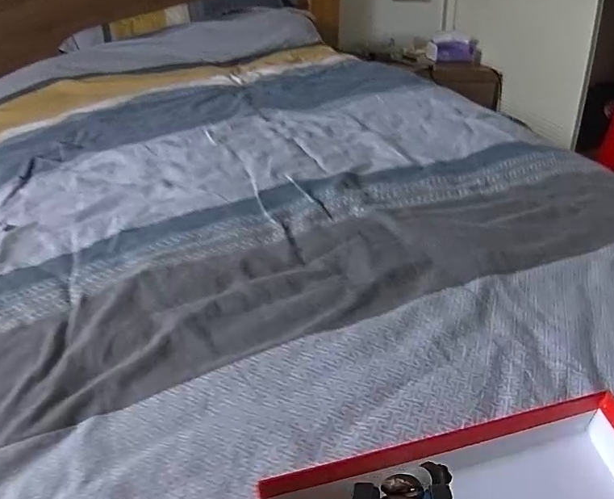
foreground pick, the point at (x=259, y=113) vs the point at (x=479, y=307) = point at (x=479, y=307)
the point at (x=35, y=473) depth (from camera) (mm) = 266
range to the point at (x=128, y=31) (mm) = 1399
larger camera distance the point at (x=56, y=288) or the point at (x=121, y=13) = point at (x=121, y=13)
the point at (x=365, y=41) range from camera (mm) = 1846
